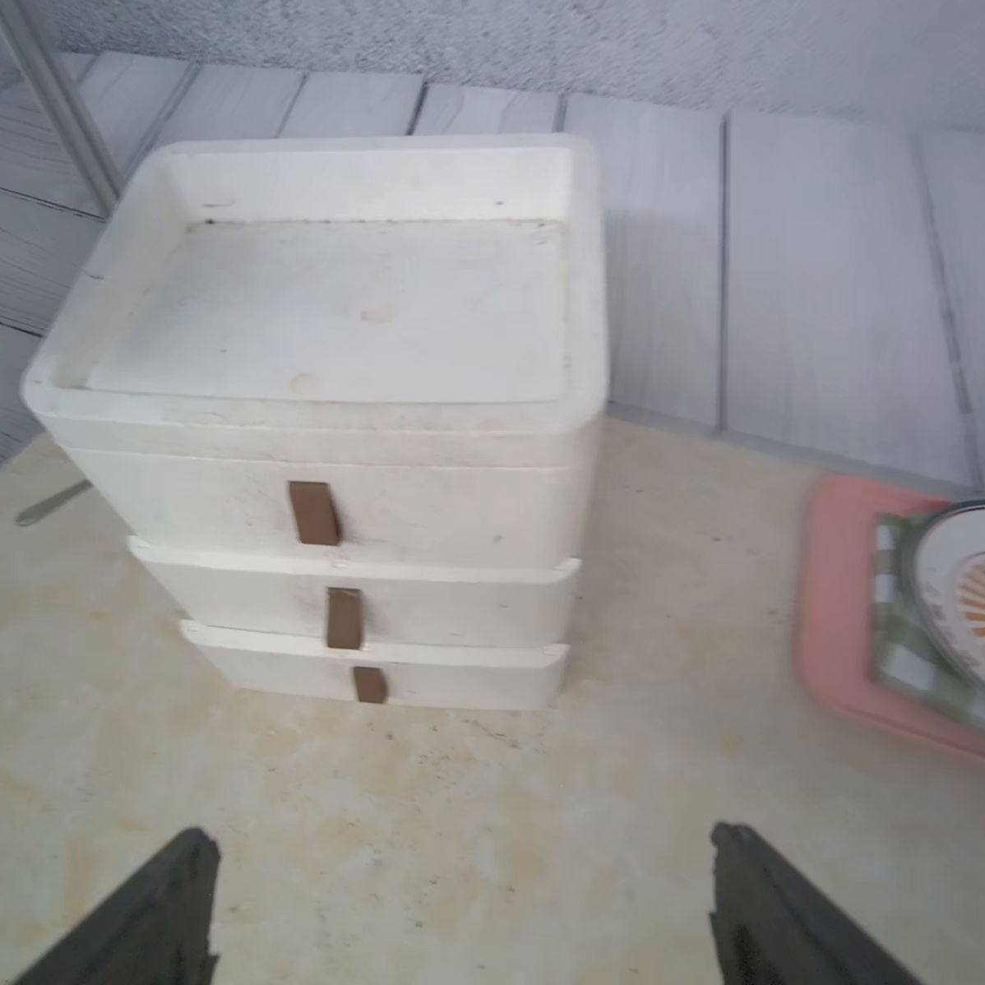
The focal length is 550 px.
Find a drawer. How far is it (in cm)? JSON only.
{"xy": [442, 510], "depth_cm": 26.2}
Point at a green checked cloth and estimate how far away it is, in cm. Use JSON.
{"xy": [904, 674], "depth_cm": 39.0}
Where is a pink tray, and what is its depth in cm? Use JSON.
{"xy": [834, 596], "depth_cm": 44.2}
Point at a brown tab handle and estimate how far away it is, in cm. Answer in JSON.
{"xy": [312, 510], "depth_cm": 26.4}
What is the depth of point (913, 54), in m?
0.453
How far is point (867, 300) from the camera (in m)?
0.480
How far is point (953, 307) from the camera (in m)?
0.461
